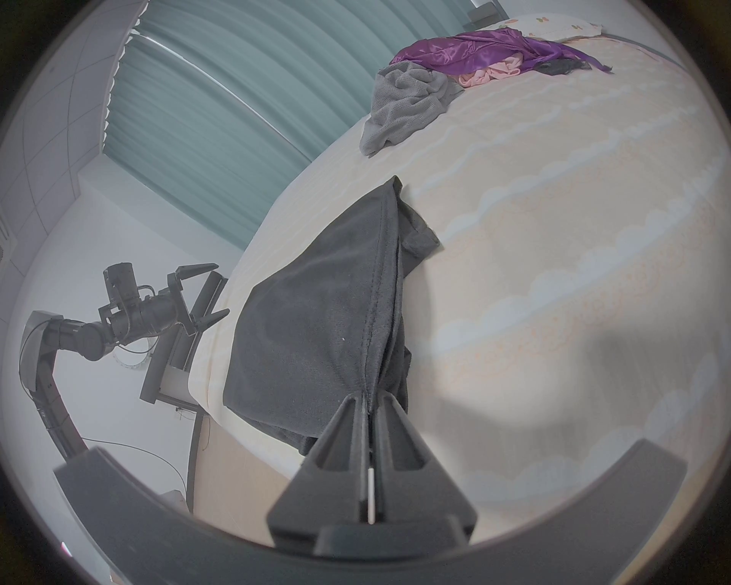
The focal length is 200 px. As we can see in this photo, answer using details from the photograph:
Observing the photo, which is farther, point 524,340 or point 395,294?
point 395,294

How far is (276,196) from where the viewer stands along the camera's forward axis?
1.728 metres

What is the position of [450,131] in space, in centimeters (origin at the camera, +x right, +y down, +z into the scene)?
(10.9, -20.5, 19.7)

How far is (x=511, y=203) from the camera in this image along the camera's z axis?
105mm

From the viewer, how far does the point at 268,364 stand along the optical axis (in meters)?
0.181

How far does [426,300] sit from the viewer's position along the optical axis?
0.120 m

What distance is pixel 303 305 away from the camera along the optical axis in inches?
7.24

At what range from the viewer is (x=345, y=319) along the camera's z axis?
13.8 cm

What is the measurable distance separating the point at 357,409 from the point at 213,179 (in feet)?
7.928

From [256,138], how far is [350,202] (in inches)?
67.76

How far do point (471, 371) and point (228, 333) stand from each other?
52.3 cm

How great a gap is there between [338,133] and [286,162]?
0.519 meters

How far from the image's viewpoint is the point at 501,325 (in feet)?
0.271

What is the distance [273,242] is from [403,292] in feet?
1.681

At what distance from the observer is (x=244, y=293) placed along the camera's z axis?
0.488 meters

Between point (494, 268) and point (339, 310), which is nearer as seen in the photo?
point (494, 268)

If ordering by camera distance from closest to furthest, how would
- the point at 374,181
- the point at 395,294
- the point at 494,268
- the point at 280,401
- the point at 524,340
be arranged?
the point at 524,340, the point at 494,268, the point at 395,294, the point at 280,401, the point at 374,181

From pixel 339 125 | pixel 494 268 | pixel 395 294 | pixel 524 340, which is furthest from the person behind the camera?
pixel 339 125

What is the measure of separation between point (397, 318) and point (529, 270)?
0.077 m

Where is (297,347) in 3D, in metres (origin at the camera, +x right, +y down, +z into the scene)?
(-0.059, 0.047, 0.162)

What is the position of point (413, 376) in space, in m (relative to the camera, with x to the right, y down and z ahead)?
(0.026, 0.046, 0.101)

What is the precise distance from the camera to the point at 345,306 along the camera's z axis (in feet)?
0.471

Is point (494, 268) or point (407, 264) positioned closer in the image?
point (494, 268)
